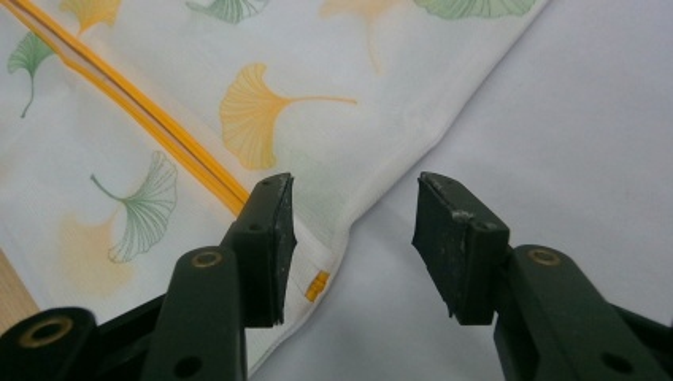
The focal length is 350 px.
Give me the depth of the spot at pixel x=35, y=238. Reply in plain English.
Seen from the camera, the spot at pixel x=35, y=238 lies at a depth of 0.181 m.
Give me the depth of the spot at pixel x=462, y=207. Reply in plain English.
Seen from the camera, the spot at pixel x=462, y=207 lies at a depth of 0.080 m.
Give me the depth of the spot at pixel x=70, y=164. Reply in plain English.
Seen from the camera, the spot at pixel x=70, y=164 lies at a depth of 0.189 m.
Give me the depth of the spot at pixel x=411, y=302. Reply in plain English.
Seen from the camera, the spot at pixel x=411, y=302 lies at a depth of 0.129 m.
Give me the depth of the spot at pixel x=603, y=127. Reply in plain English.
Seen from the camera, the spot at pixel x=603, y=127 lies at a depth of 0.131 m.
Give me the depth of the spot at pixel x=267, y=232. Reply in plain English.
Seen from the camera, the spot at pixel x=267, y=232 lies at a depth of 0.072 m.
